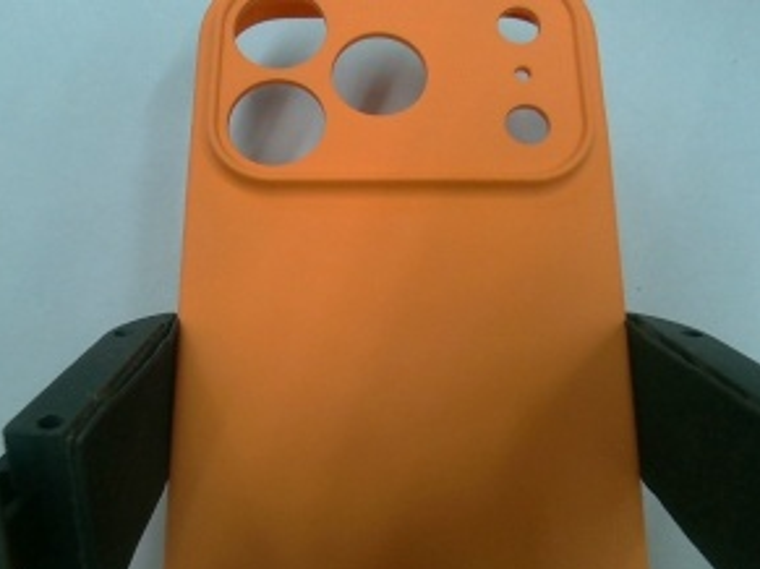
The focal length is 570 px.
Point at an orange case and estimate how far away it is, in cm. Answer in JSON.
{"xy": [408, 492], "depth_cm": 8.0}
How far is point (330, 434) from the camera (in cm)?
8.2
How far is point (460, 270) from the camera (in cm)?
8.7
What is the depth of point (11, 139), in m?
0.129
